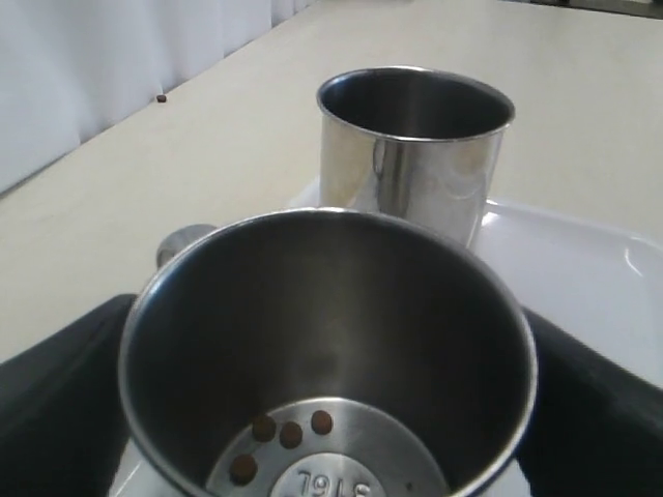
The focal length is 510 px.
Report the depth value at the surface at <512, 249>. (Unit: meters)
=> 0.262m
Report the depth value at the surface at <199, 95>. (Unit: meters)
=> 0.412m
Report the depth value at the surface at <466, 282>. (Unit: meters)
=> 0.096m
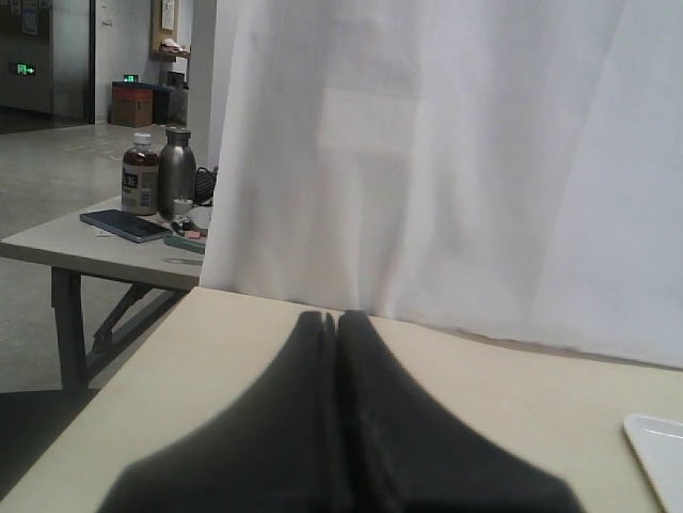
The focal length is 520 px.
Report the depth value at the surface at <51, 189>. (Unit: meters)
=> 3.243m
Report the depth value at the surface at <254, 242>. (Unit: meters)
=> 0.703m
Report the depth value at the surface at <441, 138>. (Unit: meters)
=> 0.623m
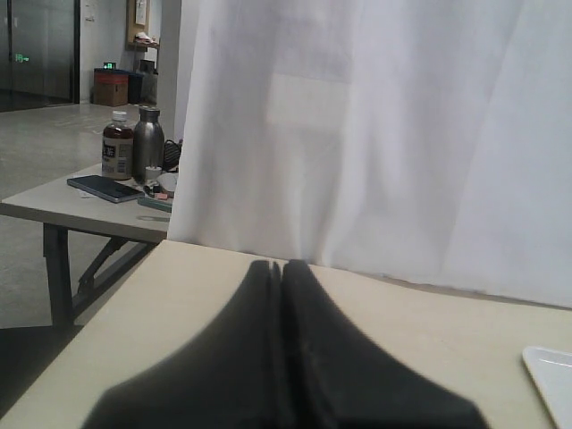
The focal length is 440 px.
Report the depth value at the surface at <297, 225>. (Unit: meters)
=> 0.678m
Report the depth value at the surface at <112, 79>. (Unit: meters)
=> 4.952m
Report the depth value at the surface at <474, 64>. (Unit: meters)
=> 0.593m
